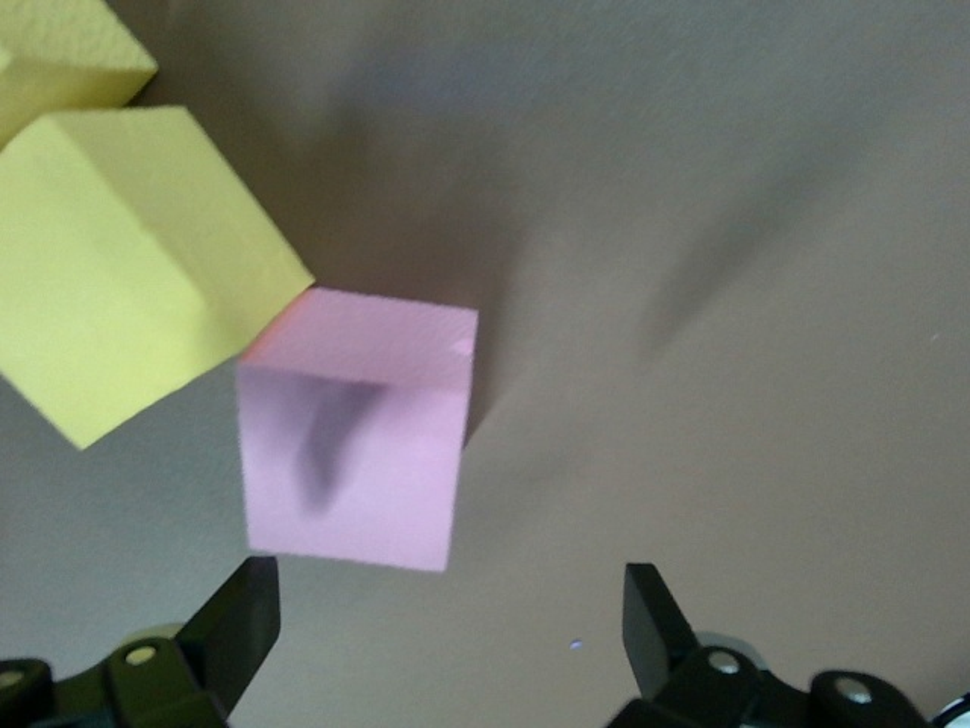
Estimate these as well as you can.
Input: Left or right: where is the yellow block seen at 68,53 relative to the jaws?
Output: left
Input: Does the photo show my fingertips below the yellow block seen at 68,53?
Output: yes
